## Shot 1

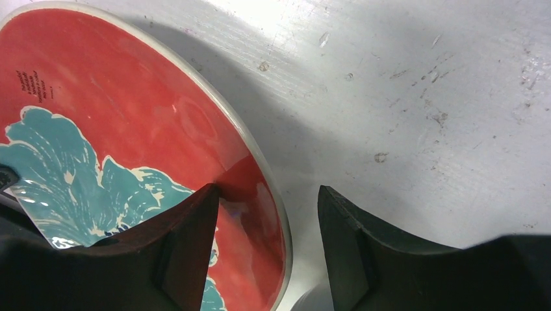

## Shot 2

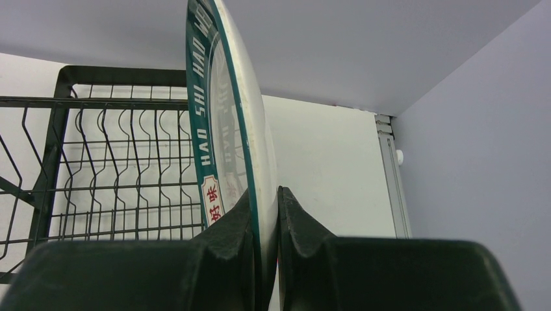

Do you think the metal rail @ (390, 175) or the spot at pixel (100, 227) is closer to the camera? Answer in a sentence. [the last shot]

Of the metal rail @ (390, 175) and the spot at pixel (100, 227), nearest the camera position is the spot at pixel (100, 227).

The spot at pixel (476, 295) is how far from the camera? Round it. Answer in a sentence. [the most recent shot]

The spot at pixel (476, 295) has a depth from the camera of 3 cm.

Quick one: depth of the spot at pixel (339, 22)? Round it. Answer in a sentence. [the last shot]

Relative to the camera, the spot at pixel (339, 22) sits at a depth of 48 cm.

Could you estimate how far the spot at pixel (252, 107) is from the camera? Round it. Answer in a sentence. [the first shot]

The spot at pixel (252, 107) is at a depth of 16 cm.

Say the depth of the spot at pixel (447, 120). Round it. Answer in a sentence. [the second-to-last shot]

In camera coordinates, the spot at pixel (447, 120) has a depth of 14 cm.

